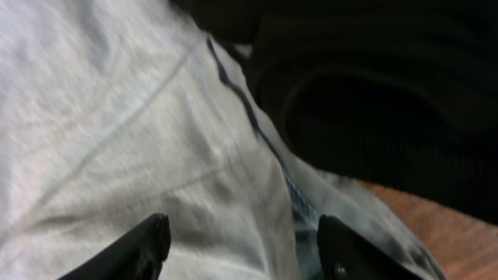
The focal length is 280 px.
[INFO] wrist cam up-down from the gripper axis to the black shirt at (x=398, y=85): 4.4 centimetres up.
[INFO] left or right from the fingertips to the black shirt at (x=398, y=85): Right.
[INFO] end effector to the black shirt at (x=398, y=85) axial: 2.4 centimetres.
